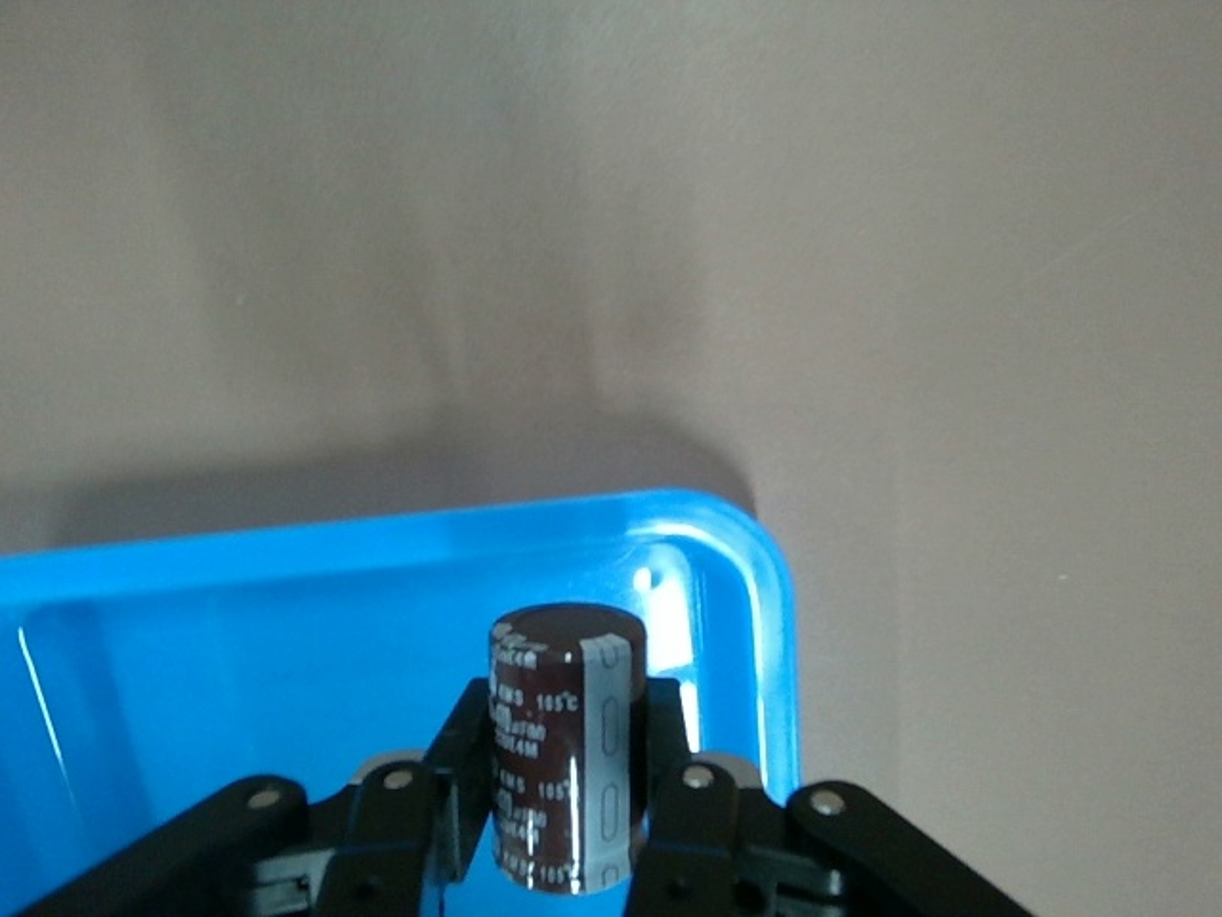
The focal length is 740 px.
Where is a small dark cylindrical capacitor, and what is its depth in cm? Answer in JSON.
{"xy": [566, 705], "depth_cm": 12.9}
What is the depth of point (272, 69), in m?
0.198
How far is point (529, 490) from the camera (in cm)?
22.8
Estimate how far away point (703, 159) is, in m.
0.208
